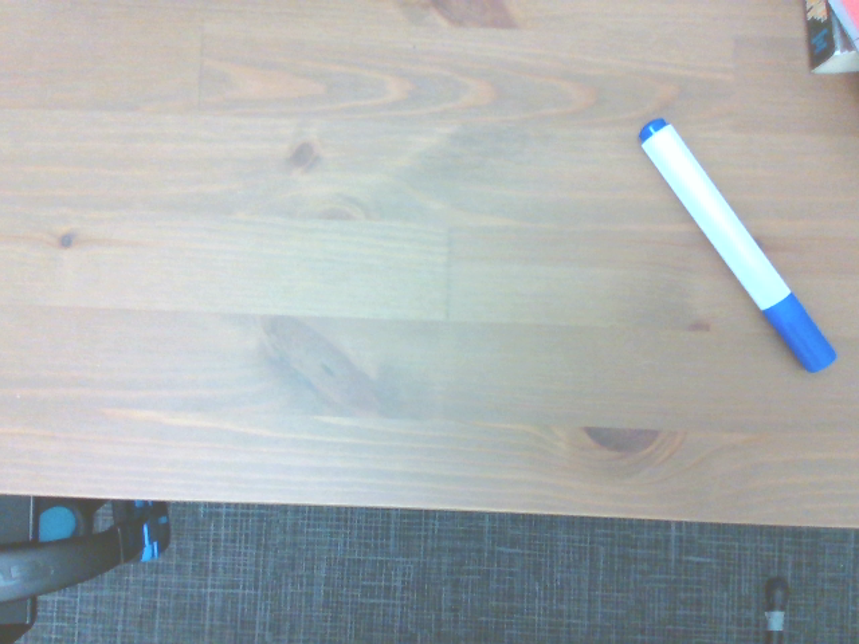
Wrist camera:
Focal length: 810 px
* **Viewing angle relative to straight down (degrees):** 2 degrees
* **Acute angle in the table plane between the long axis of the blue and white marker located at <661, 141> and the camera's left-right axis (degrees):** 55 degrees
